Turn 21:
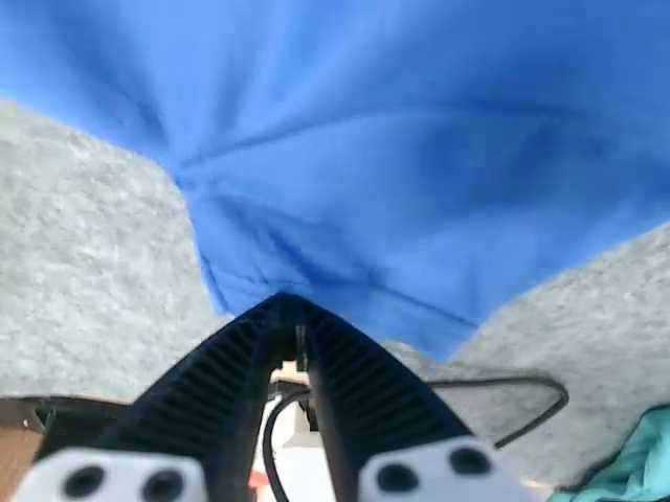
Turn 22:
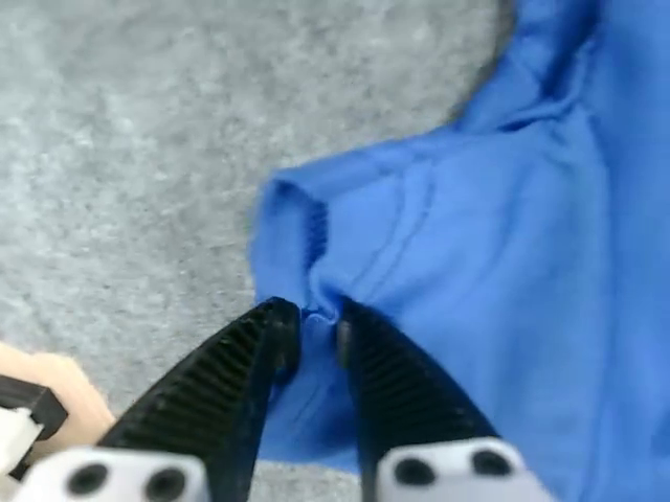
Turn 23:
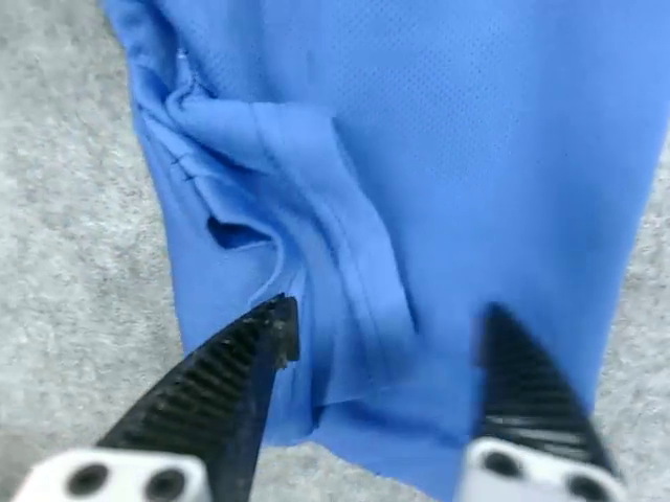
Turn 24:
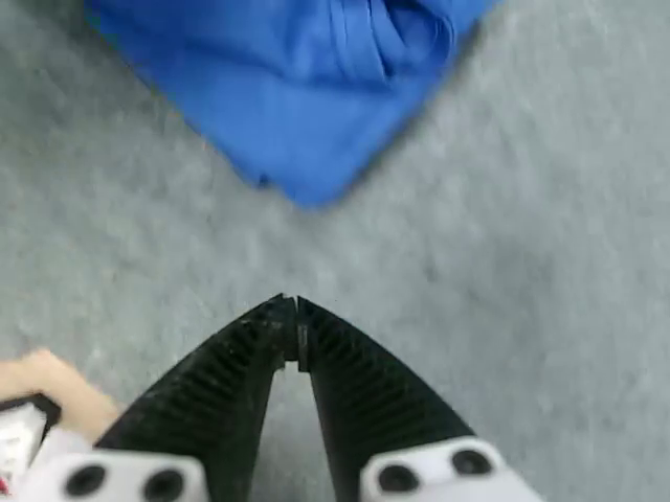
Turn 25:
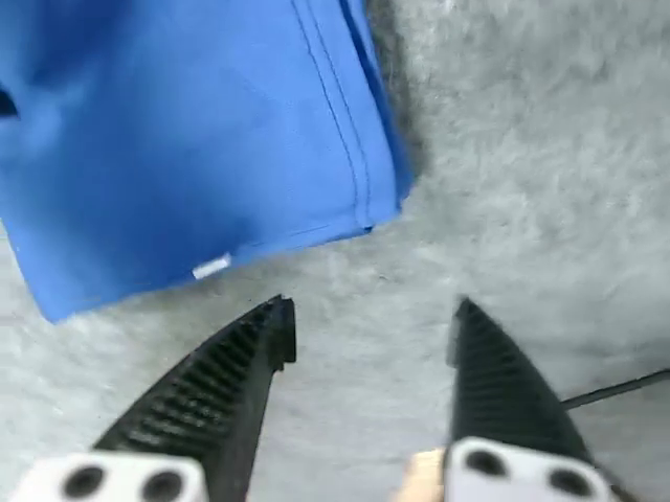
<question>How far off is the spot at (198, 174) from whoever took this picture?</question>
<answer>21.3 centimeters</answer>
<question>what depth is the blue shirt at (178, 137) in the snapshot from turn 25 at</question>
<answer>21.1 centimeters</answer>
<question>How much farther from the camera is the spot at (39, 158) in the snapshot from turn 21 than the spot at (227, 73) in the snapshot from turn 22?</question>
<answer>4.4 centimeters</answer>
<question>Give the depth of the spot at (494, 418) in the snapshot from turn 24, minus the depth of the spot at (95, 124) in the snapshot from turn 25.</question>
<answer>5.5 centimeters</answer>
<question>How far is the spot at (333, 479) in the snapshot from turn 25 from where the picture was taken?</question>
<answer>25.7 centimeters</answer>
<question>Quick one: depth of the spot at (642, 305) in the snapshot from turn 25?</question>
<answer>19.6 centimeters</answer>
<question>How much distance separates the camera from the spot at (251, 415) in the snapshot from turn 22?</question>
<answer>9.4 centimeters</answer>
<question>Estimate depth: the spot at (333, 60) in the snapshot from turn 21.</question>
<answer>10.9 centimeters</answer>
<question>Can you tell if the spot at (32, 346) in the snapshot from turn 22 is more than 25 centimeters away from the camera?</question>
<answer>no</answer>
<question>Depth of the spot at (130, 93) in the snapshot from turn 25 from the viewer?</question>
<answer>21.0 centimeters</answer>
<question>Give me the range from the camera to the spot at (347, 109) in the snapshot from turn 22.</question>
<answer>9.0 centimeters</answer>
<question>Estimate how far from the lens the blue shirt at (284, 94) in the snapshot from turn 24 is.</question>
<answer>21.6 centimeters</answer>
